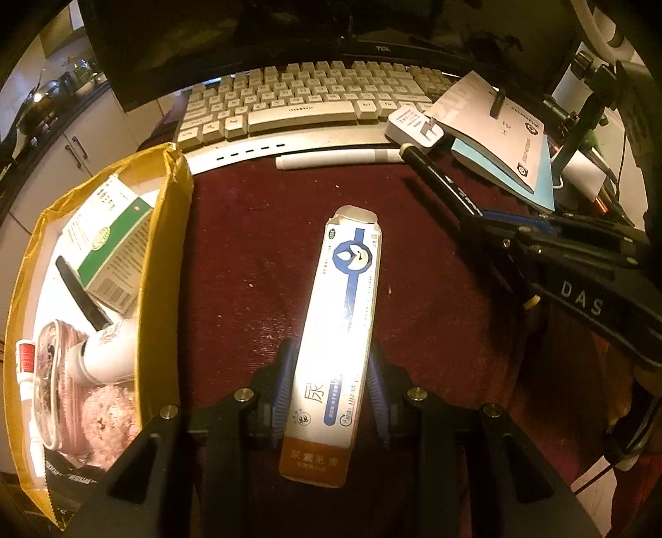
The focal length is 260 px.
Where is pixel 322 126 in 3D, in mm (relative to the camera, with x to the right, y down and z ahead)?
(-8, -153, 221)

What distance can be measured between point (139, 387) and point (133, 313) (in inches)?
3.18

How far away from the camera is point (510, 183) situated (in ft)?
0.622

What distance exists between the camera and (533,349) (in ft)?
0.437

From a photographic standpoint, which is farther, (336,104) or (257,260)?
(336,104)

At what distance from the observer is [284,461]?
0.287 ft

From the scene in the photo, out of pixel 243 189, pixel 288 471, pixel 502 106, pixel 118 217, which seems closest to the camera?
pixel 288 471

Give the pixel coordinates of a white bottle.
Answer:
[104, 356]

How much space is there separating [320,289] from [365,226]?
44 millimetres

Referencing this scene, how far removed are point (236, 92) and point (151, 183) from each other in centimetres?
14.1

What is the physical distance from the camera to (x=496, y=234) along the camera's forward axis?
117 millimetres

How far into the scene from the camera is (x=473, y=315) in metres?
0.146

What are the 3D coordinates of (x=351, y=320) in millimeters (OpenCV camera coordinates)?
(10, 19, 115)

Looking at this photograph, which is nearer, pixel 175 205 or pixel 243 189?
pixel 175 205

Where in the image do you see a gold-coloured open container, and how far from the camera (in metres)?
(166, 232), 0.132 metres

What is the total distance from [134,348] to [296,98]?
26.0 centimetres

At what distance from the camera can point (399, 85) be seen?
0.784 feet

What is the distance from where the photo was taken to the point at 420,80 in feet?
0.800

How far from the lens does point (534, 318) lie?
0.143 meters
